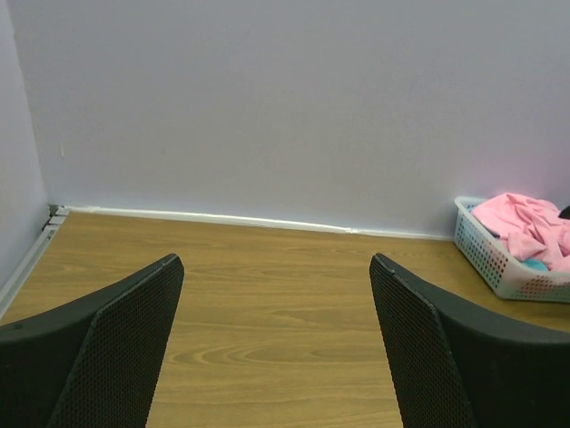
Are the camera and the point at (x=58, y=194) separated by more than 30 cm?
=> yes
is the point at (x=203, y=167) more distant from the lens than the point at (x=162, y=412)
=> yes
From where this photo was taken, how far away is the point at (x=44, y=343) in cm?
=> 6.7 cm
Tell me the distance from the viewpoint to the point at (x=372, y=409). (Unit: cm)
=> 44.7 cm
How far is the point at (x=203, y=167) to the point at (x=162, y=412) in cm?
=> 43.3 cm
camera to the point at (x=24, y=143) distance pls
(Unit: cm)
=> 59.0 cm
